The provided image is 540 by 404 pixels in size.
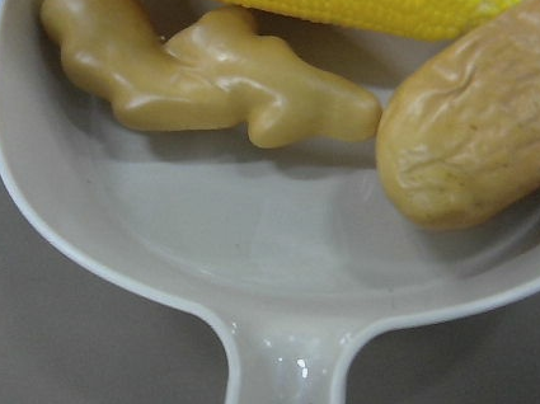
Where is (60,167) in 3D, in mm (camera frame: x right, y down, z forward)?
(-75, -12, 212)

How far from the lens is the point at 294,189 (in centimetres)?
22.7

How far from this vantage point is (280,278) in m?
0.216

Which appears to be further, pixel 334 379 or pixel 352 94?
pixel 352 94

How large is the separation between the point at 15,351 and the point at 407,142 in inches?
6.46

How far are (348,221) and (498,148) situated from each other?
0.069 m

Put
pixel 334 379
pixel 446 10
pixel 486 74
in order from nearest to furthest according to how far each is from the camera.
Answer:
pixel 334 379 → pixel 486 74 → pixel 446 10

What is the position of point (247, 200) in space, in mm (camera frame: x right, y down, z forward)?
(-9, -1, 228)

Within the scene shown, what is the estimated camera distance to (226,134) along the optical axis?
9.22 inches

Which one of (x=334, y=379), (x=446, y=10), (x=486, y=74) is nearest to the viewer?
(x=334, y=379)

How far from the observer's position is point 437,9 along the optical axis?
0.651 ft

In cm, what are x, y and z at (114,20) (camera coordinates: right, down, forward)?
(-5.5, -6.4, 21.3)

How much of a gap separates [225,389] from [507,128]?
0.131 m

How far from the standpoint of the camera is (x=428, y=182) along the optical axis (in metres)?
0.176

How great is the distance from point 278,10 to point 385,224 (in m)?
0.086

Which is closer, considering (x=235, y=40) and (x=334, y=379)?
(x=334, y=379)

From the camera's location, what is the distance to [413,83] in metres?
0.183

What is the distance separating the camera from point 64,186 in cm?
20.8

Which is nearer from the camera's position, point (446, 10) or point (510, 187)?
point (510, 187)

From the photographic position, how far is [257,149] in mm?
232

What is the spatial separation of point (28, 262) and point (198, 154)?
0.079 metres

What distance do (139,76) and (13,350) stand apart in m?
0.114

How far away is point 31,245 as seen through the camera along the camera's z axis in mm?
233
